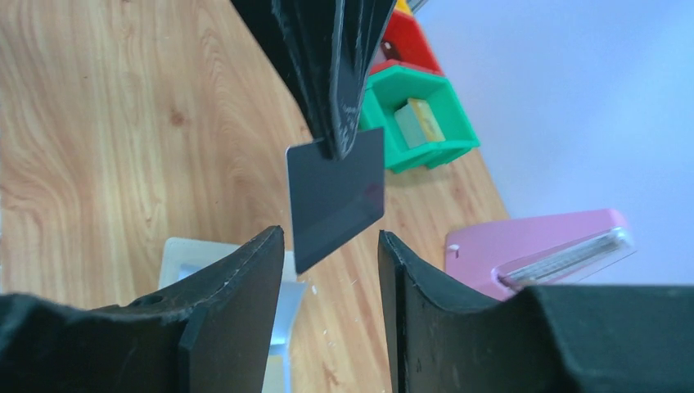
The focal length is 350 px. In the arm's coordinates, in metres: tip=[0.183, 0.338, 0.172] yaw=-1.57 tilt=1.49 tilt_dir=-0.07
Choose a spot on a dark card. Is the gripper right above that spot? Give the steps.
Dark card: pixel (335, 196)
Going straight down, the gripper lands at: (319, 243)
Offset right in the picture ≈ 0.003 m
Offset up in the picture ≈ 0.022 m
Picture right, in the arm's axes = (cos(yaw), sin(yaw)) = (cos(-1.57), sin(-1.57)) = (0.001, -1.000)
Picture up, in the arm's axes = (-sin(yaw), cos(yaw)) = (1.000, 0.001)
Move = offset right * picture right + offset up * picture up = 0.003 * (0.001, -1.000) + 0.022 * (1.000, 0.001) = (0.022, -0.003) m
New position = tip + move = (0.183, 0.338) + (0.022, -0.003) = (0.205, 0.335) m
Distance to move = sqrt(0.022^2 + (-0.003)^2) = 0.022 m
Lined up (within 0.02 m)? 0.022 >= 0.02, so no
